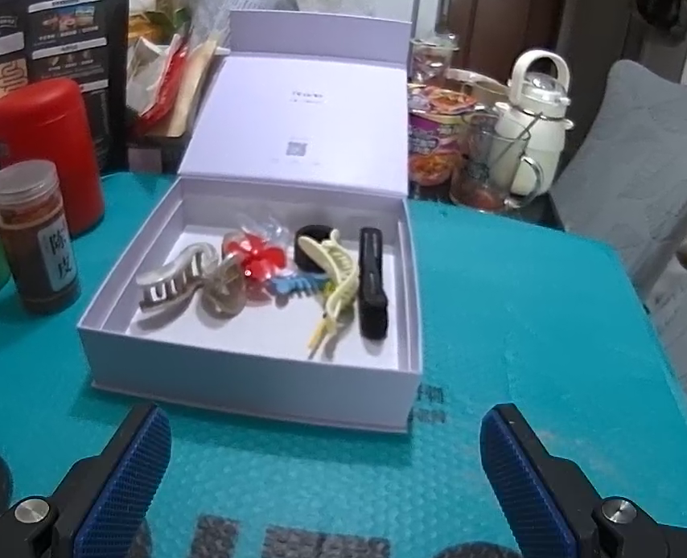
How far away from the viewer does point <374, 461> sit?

29.9 cm from the camera.

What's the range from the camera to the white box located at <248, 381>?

Depth: 29.8 cm.

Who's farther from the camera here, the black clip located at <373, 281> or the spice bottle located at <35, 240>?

The black clip, I'd say.

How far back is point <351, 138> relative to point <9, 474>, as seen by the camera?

24.4 cm behind.

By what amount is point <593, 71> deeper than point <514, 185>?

Point <593, 71> sits 227.7 cm further back.

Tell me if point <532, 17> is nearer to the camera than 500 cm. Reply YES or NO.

YES.

